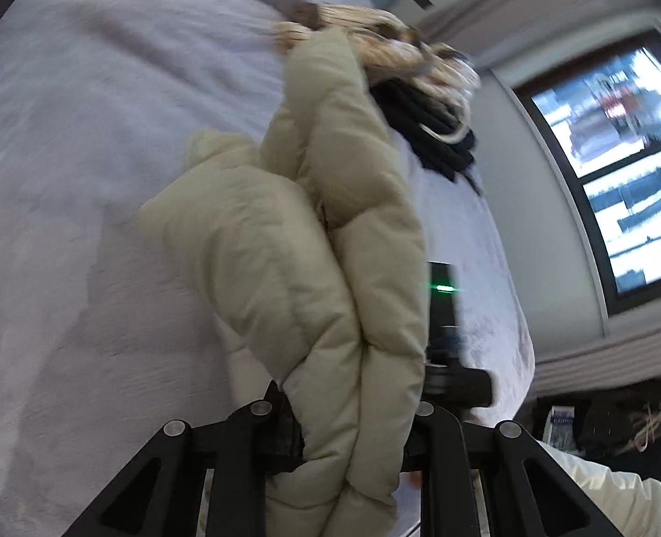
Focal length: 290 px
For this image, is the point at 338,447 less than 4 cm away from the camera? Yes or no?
No.

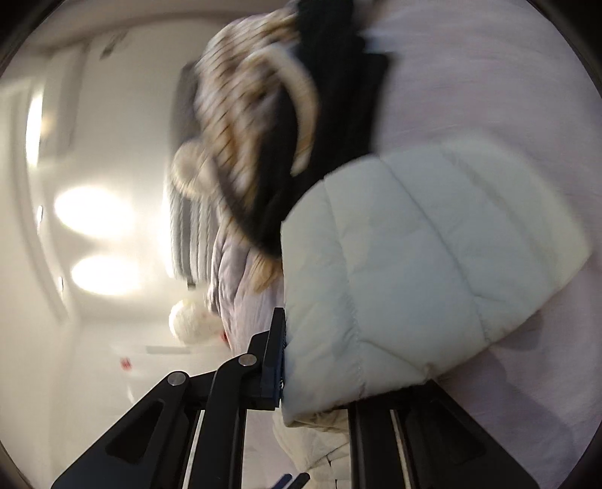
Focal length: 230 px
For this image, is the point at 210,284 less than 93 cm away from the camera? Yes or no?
No.

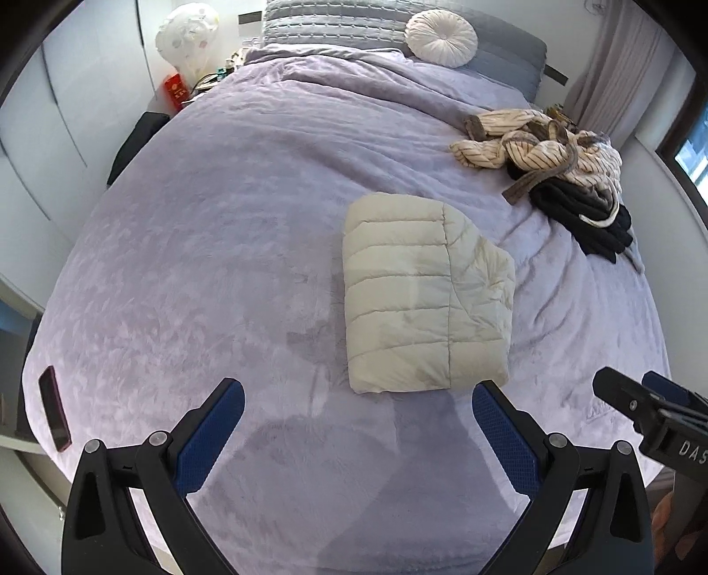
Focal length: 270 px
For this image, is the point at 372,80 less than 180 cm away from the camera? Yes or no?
Yes.

